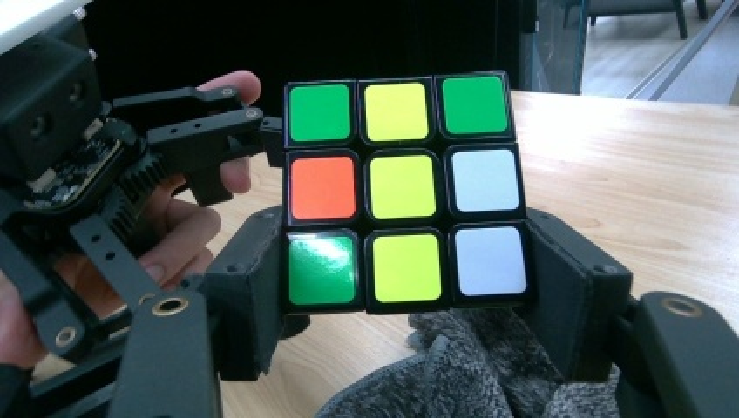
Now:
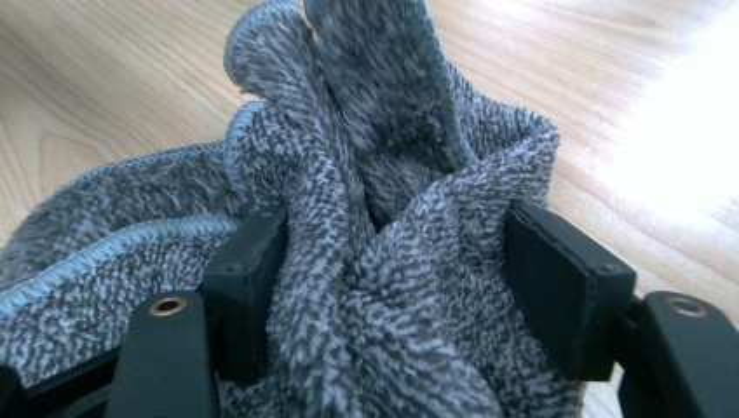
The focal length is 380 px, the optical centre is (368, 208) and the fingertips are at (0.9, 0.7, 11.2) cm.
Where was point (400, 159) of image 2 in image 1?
[528, 377]
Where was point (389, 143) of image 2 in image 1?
[521, 370]
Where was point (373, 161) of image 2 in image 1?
[514, 381]
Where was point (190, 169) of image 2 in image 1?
[388, 387]
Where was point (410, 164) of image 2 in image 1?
[535, 380]
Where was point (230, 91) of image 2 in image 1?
[395, 325]
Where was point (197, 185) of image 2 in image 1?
[395, 398]
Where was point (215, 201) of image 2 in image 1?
[406, 407]
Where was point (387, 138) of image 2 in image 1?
[520, 367]
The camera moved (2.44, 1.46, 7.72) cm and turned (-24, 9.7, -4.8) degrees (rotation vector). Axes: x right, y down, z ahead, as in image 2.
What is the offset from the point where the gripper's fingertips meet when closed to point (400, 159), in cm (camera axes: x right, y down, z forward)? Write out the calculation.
Match in image 1: (528, 377)
Lens distortion: small
Without the rotation = (528, 377) rotated by (24, -9.7, 4.8) degrees = (439, 212)
Shift in y = 212 - 159 = 53 px
Pixels from centre = 212 - 208 = 4 px
Depth = (focal length × move down - pixels from centre × move ahead) / shift = (380 × 1.46 - 4 × 7.72) / 53 = (554.8 - 30.88) / 53 = 523.92 / 53 = 9.9 cm
Right of the camera = (x - centre x) × depth / focal length = (400 - 368) × 9.9 / 380 = 0.8 cm
Down from the camera = (y - centre y) × depth / focal length = (159 - 208) × 9.9 / 380 = -1.3 cm
From the fingertips = (right, down, depth) - fingertips = (0.8, -1.3, 9.9) - (0.9, 0.7, 11.2) = (-0.1, -2.0, -1.3) cm
Is that point where the fingertips would close? no
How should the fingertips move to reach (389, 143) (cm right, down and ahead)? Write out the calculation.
Match in image 1: (521, 370)
Lens distortion: small
Without the rotation = (521, 370) rotated by (24, -9.7, 4.8) degrees = (435, 206)
Shift in y = 206 - 143 = 63 px
Pixels from centre = 206 - 208 = -2 px
Depth = (focal length × move down - pixels from centre × move ahead) / shift = (380 × 1.46 - (-2) × 7.72) / 63 = (554.8 - (-15.44)) / 63 = 570.24 / 63 = 9.1 cm
Right of the camera = (x - centre x) × depth / focal length = (389 - 368) × 9.1 / 380 = 0.5 cm
Down from the camera = (y - centre y) × depth / focal length = (143 - 208) × 9.1 / 380 = -1.6 cm
From the fingertips = (right, down, depth) - fingertips = (0.5, -1.6, 9.1) - (0.9, 0.7, 11.2) = (-0.4, -2.3, -2.1) cm
Is that point where the fingertips would close? no
